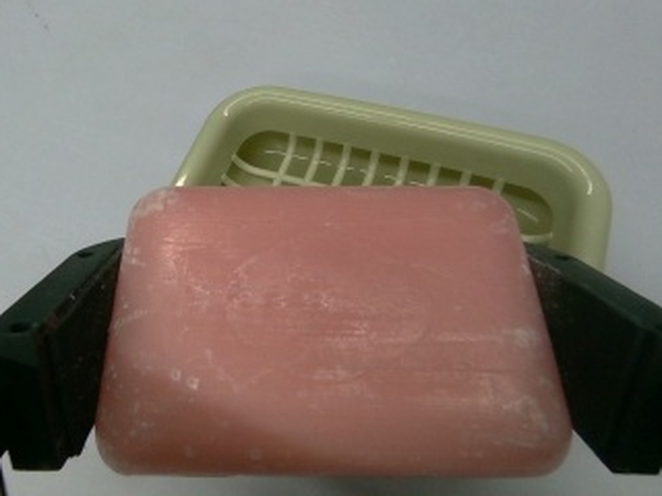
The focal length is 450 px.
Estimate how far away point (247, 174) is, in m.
0.159
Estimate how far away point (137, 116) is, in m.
0.202
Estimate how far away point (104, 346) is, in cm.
7.9
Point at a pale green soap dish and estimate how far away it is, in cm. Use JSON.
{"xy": [418, 145], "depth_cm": 14.1}
